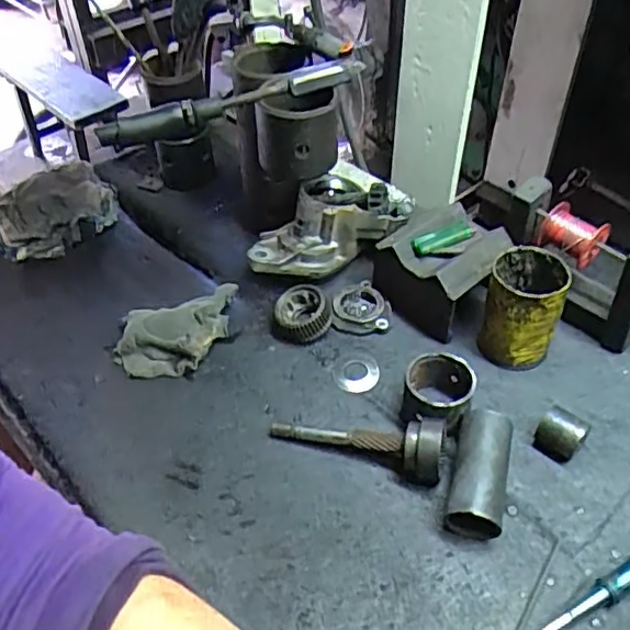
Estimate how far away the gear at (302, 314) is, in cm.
75.0
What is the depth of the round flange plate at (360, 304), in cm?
76.6
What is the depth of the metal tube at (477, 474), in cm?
58.8
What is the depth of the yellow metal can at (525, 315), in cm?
69.5
